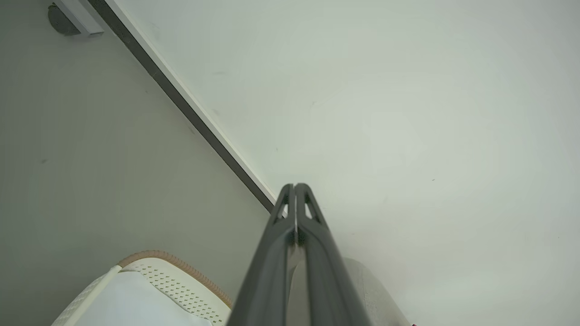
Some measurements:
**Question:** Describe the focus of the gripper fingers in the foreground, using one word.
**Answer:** Blurry

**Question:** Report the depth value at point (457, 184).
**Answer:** I'd say 71.2 cm.

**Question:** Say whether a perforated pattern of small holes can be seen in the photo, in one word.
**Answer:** Yes

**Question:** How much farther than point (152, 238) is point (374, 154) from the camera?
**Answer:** About 20.4 cm.

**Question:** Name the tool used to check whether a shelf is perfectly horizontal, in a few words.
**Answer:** A spirit level

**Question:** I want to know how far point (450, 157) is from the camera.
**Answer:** About 66.6 cm from the camera.

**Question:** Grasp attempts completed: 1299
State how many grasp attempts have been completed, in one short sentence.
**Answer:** 1299 grasp attempts have been completed.

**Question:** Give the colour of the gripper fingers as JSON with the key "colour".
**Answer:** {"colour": "grey"}

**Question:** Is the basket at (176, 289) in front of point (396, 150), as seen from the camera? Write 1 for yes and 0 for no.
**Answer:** 1

